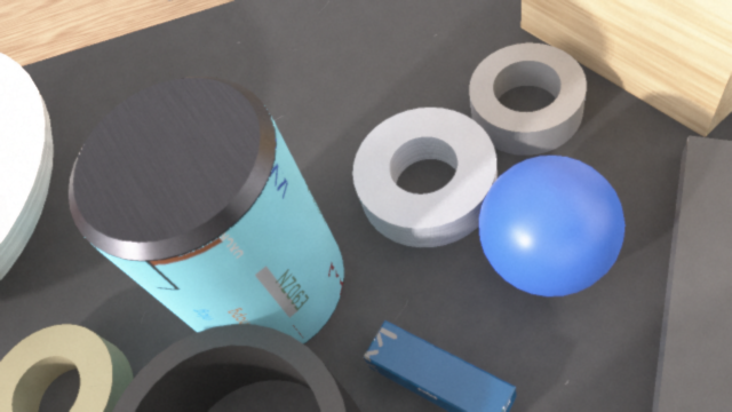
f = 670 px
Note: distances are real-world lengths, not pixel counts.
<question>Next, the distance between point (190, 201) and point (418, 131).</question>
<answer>14 centimetres</answer>
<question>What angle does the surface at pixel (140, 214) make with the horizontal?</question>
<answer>0 degrees</answer>
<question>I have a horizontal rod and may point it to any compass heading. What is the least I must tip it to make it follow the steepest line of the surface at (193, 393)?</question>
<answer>90 degrees</answer>
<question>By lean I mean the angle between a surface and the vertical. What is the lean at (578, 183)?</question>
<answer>68 degrees</answer>
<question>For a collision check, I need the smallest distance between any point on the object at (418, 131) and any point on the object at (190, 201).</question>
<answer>2 centimetres</answer>
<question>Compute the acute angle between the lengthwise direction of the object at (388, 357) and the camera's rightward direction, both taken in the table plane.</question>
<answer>31 degrees</answer>
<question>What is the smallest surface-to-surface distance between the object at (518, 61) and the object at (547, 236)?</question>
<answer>3 centimetres</answer>
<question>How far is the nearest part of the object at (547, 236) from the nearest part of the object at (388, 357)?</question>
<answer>4 centimetres</answer>
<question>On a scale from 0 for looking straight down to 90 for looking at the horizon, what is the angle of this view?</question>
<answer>32 degrees</answer>
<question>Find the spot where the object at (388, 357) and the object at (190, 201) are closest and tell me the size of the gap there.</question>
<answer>3 centimetres</answer>
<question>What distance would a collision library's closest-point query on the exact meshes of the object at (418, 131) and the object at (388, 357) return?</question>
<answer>4 centimetres</answer>
